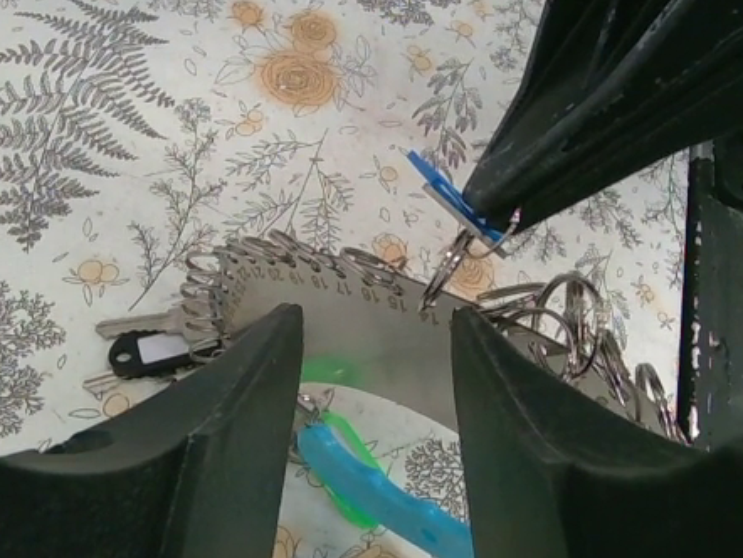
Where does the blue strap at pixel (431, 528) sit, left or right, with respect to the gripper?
right

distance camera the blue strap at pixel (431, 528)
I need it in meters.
0.230

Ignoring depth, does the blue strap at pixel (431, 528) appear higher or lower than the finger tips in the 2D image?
lower

